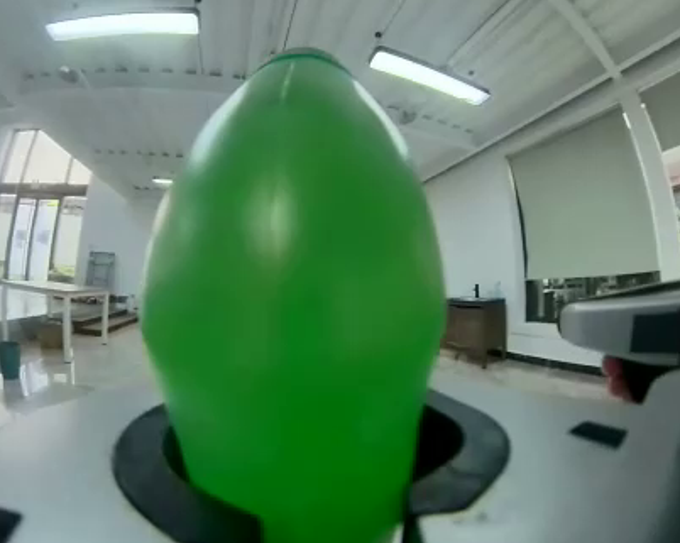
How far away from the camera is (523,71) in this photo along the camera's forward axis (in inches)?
72.81

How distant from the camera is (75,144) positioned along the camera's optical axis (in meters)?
2.299

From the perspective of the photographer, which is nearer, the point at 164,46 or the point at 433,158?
the point at 164,46

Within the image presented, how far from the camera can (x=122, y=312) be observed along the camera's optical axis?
4203mm

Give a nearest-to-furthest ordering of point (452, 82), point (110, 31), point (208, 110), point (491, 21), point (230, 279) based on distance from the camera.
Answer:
point (230, 279) < point (110, 31) < point (491, 21) < point (452, 82) < point (208, 110)

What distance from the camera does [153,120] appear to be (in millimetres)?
2378

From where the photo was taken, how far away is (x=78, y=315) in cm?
297.5

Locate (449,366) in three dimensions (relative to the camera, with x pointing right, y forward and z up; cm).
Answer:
(133.5, 304.3, -117.3)

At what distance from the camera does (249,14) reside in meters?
1.265

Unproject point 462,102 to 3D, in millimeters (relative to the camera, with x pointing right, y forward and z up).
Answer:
(1457, 2428, 1864)

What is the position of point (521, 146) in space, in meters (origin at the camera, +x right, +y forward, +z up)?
(2.450, 2.808, 1.549)

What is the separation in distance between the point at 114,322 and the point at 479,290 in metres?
5.958

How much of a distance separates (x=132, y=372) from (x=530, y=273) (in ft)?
15.481

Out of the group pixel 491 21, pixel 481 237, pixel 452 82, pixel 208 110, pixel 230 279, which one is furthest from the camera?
pixel 481 237

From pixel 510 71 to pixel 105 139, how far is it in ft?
17.142

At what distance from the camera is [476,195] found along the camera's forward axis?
3.558 metres

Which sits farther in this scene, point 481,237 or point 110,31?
point 481,237

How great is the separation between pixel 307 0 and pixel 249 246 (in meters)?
2.251

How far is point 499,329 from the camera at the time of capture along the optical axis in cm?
312.9

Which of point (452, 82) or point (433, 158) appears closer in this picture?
point (452, 82)

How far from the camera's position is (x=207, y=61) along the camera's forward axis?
165.9 centimetres

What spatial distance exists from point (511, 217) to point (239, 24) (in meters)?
3.727

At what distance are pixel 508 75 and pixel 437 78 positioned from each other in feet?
3.345
